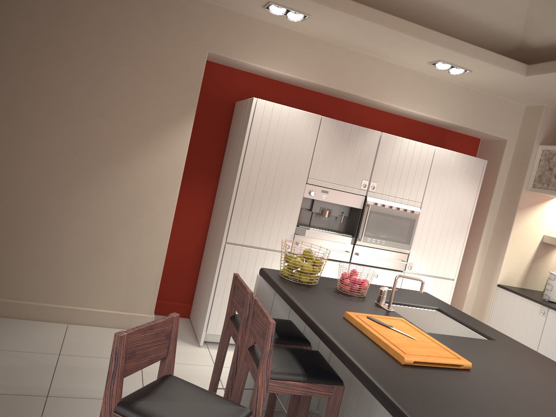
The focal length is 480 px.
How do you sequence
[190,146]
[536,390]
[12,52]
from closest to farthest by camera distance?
[536,390] < [12,52] < [190,146]

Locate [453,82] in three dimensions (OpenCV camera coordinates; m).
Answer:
(1.84, -1.29, 5.05)

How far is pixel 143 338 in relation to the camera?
6.21 ft

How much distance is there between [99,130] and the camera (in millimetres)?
4080

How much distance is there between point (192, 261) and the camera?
16.2ft

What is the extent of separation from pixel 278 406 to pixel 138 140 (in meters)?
2.46

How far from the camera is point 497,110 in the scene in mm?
5268

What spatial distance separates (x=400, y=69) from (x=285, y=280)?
2.78 m

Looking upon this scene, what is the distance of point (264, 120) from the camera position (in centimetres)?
419

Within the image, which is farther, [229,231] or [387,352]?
[229,231]

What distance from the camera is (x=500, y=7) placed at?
12.7 ft

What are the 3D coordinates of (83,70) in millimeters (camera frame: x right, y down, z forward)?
(-1607, -1117, 3974)

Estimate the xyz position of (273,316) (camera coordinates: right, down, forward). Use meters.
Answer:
(-0.03, 0.79, 3.40)

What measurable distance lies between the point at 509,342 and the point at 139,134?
3.23 metres

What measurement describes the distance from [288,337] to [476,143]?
4012mm

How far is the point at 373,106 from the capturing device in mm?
5206

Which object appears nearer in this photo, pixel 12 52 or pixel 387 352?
pixel 387 352

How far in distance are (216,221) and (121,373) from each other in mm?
2888

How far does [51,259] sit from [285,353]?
253cm

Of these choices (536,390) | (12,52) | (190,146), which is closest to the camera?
(536,390)

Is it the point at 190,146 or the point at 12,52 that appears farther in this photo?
the point at 190,146

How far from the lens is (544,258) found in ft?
17.8

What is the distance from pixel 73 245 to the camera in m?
4.15
